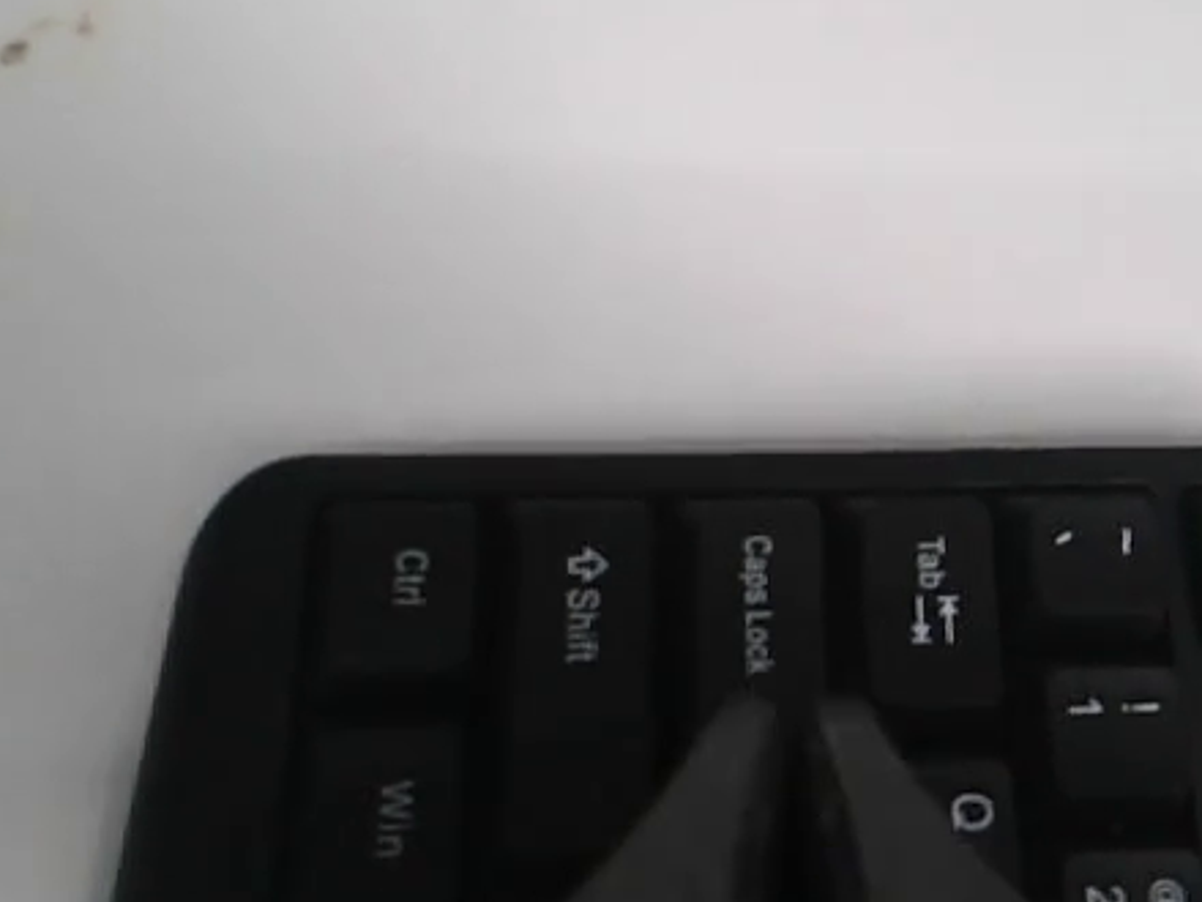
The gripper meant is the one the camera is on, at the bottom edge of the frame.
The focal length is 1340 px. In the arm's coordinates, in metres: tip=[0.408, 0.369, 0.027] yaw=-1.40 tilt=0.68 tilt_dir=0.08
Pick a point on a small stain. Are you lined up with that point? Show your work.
Small stain: at (9, 56)
Going straight down, the gripper lands at: (756, 882)
Error right in the picture: about -0.103 m
Error up in the picture: about 0.105 m
Picture right, in the arm's axes = (cos(yaw), sin(yaw)) = (cos(-1.40), sin(-1.40)) = (0.170, -0.985)
Picture up, in the arm's axes = (-sin(yaw), cos(yaw)) = (0.985, 0.170)
Move = error right * picture right + error up * picture up = -0.103 * (0.170, -0.985) + 0.105 * (0.985, 0.170) = (0.086, 0.119) m
Target = tip + move = (0.408, 0.369) + (0.086, 0.119) = (0.494, 0.488) m
Length of the move = sqrt(0.086^2 + 0.119^2) = 0.147 m
Lined up (within 0.02 m)? 0.147 >= 0.02, so no
